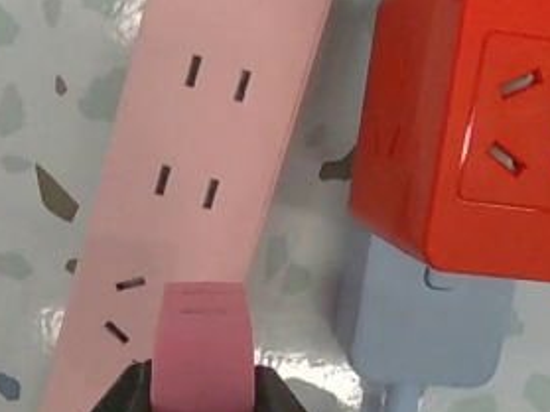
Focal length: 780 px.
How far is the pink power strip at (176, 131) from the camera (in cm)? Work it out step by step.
True size ≈ 4.2 cm
Edge pixels: (120, 116), (281, 161)
Apparent size = √((281 − 120)² + (161 − 116)²) = 167 px
Distance from the camera = focal length × true size / apparent size = 780 × 4.2 / 167 = 19.6 cm
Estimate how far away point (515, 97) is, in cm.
14.1
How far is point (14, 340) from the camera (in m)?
0.24
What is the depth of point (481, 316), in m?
0.21
